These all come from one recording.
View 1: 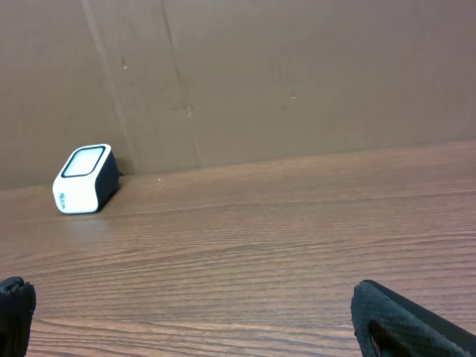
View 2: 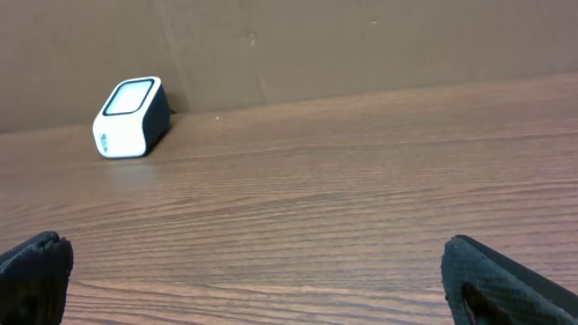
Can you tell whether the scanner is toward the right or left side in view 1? left
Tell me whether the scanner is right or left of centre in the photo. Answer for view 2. left
